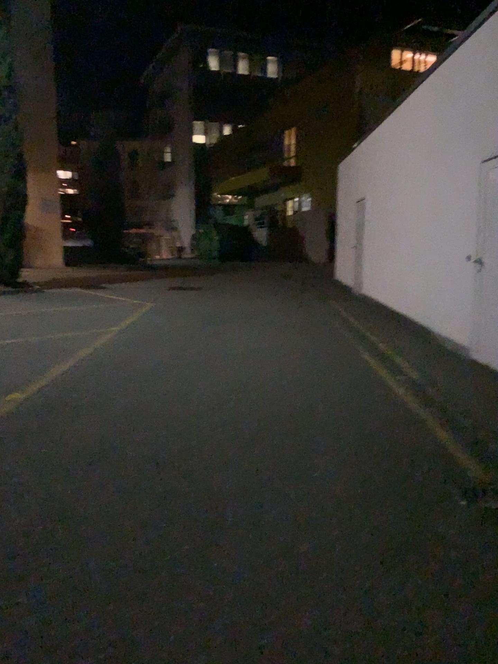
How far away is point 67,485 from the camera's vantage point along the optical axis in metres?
3.01

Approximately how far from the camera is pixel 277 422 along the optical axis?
4.09 metres

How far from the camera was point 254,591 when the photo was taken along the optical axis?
2166 millimetres

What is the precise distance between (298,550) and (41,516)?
4.15 feet

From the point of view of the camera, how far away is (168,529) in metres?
2.59

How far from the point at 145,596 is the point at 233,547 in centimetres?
48

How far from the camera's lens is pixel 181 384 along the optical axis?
4.98m

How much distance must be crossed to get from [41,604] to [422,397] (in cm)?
352

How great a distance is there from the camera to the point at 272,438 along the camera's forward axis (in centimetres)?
378

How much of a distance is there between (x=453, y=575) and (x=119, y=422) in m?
2.49

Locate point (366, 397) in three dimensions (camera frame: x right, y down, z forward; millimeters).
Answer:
(1023, 627, 4746)

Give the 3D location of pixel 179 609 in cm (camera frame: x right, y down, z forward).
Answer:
(-26, 107, 205)

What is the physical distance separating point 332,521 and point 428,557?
1.61 ft

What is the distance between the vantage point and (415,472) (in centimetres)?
332

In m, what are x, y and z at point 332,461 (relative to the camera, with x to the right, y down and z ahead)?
(0.53, 0.86, 3.44)

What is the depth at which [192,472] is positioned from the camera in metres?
3.20

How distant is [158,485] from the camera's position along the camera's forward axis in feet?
9.94
